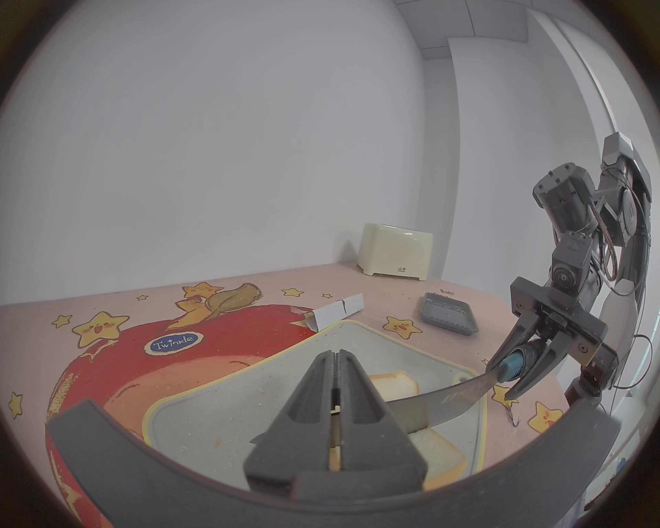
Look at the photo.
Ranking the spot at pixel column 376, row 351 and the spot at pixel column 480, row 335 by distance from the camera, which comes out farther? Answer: spot at pixel column 480, row 335
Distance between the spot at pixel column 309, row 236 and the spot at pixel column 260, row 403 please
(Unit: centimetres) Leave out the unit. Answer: 44.9
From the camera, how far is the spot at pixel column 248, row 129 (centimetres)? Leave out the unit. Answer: 29.7
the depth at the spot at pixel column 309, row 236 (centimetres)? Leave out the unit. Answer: 51.9
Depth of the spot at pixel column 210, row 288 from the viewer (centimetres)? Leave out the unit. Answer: 28.9
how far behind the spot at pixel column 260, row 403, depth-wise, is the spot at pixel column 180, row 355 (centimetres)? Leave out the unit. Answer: 2.2
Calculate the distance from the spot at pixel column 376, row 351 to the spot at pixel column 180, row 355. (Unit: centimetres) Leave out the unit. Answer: 21.5
